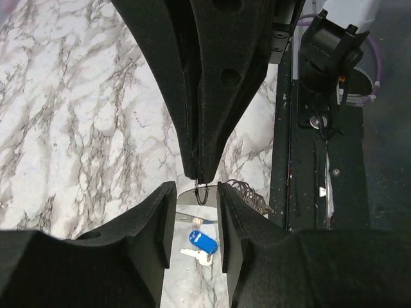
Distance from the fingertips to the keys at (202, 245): 27 cm.
